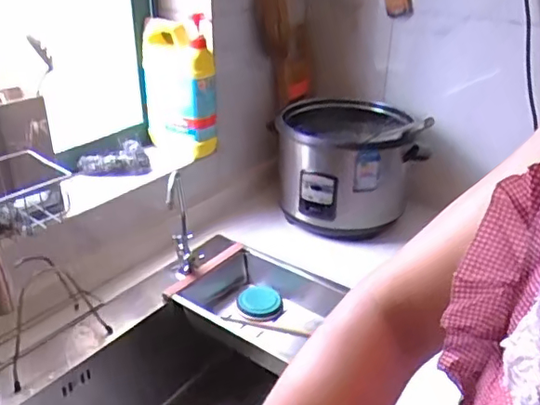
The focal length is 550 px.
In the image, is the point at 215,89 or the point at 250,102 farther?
the point at 250,102

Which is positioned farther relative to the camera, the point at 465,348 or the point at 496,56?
the point at 496,56

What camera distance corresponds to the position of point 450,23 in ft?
3.412

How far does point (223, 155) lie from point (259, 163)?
0.129 metres

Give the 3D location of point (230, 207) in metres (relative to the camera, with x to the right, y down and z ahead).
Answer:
(-0.086, 0.011, 1.208)

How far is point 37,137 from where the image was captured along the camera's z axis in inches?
31.93

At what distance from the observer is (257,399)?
972 mm

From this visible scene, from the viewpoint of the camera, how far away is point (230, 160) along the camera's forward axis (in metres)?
1.132

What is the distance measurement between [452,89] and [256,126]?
411 mm

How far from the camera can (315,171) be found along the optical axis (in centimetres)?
101.6

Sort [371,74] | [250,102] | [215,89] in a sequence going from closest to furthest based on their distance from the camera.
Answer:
[215,89], [250,102], [371,74]

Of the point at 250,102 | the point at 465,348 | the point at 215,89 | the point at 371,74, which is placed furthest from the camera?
the point at 371,74

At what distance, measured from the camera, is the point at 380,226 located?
1.062 meters

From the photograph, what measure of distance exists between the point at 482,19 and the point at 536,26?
0.149 metres

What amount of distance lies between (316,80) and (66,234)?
27.43 inches

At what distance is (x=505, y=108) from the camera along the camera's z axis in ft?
3.814

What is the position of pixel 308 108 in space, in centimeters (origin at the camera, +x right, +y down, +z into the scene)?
(8.0, -19.7, 114.4)

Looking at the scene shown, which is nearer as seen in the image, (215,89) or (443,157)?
(215,89)

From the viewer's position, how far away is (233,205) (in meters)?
1.212

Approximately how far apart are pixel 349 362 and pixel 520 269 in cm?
13.6

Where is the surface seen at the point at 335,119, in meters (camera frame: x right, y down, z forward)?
(0.141, -0.178, 1.168)

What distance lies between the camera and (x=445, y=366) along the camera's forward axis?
13.13 inches

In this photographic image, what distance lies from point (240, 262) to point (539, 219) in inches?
30.85
